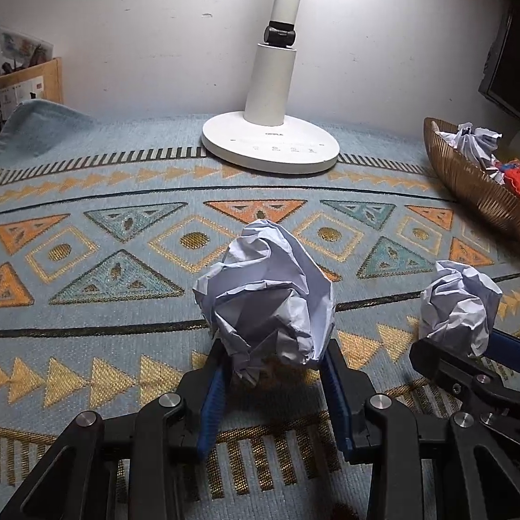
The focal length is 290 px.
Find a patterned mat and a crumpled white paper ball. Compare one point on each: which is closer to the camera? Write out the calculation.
Patterned mat: at (91, 251), depth ≈ 16.4 cm
Crumpled white paper ball: at (267, 298), depth ≈ 9.6 cm
Comparison: 9.6 < 16.4
Closer to the camera: crumpled white paper ball
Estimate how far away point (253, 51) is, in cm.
29.3
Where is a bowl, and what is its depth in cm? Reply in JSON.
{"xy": [477, 195], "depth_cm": 24.4}
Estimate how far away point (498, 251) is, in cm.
25.8
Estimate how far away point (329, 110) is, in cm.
37.8
